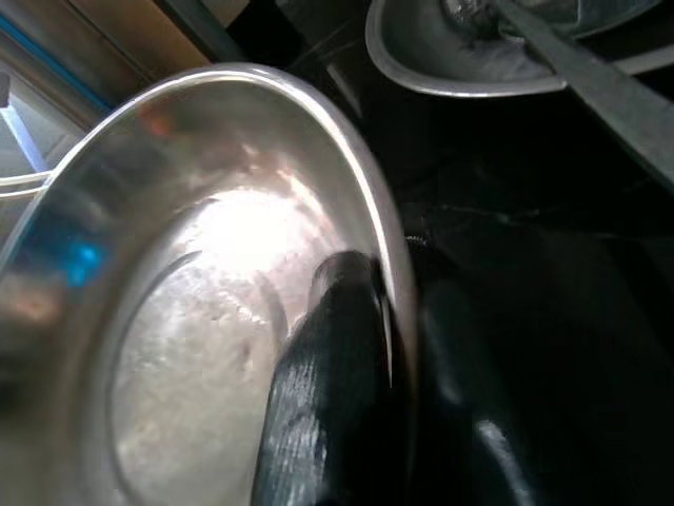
Query: Please tell me the depth of the bowl at pixel column 200, row 347 as seen from the camera.
[A] 14.2 cm
[B] 8.2 cm
Result: A
Query: Please tell me the depth of pixel column 71, row 91 as seen from the camera.
[A] 21.6 cm
[B] 10.8 cm
Result: A
Query: Please tell me the depth of pixel column 107, row 410 as seen from the camera.
[A] 15.7 cm
[B] 33.6 cm
Result: A
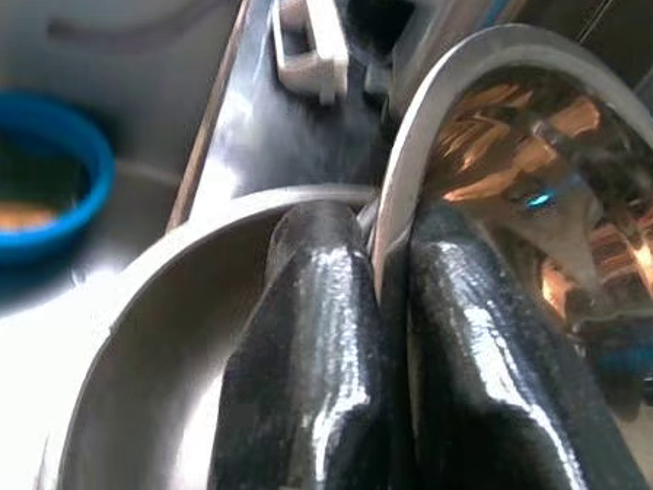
Query: Please tell me the depth of the larger steel bowl at pixel column 124, row 365 as seen from the camera.
[A] 2.8 cm
[B] 5.9 cm
[C] 25.9 cm
[D] 12.4 cm
Result: D
Query: Please tell me the depth of the small steel bowl at pixel column 554, row 203 as seen from the camera.
[A] 11.3 cm
[B] 17.6 cm
Result: B
Query: Please tell me the depth of pixel column 289, row 127 as seen from the camera.
[A] 39.8 cm
[B] 24.8 cm
[C] 63.6 cm
Result: B
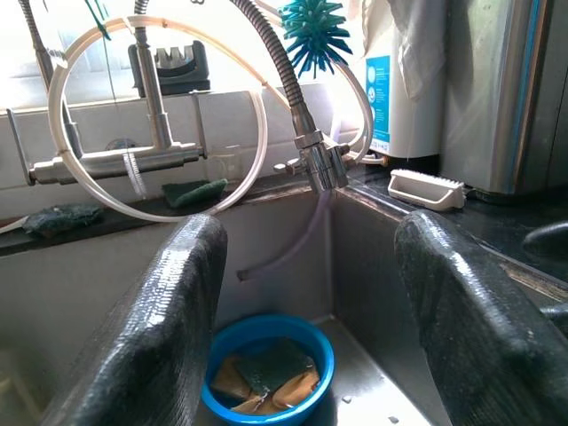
Query: Please tell me the depth of the teal brush at pixel column 315, row 30 as seen from the camera.
[A] 17.0 cm
[B] 29.0 cm
Result: B
Query: Please tell me the depth of pixel column 279, row 141 as seen from the camera.
[A] 168.3 cm
[B] 47.8 cm
[C] 25.4 cm
[D] 89.7 cm
Result: B
Query: Please tell me the depth of the tap at pixel column 315, row 164 as seen from the camera.
[A] 29.2 cm
[B] 51.9 cm
Result: A
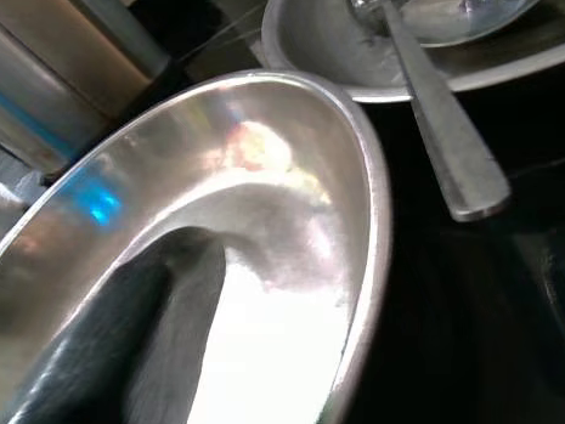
Query: Please tell me the depth of the fork at pixel column 428, row 103 as seen from the camera.
[A] 4.5 cm
[B] 3.0 cm
[C] 6.9 cm
[D] 10.4 cm
Result: D
Query: Please tell me the depth of pixel column 72, row 6 as seen from the camera.
[A] 41.7 cm
[B] 26.4 cm
Result: B
Query: Please tell me the depth of pixel column 176, row 372 as seen from the camera.
[A] 4.1 cm
[B] 7.3 cm
Result: B
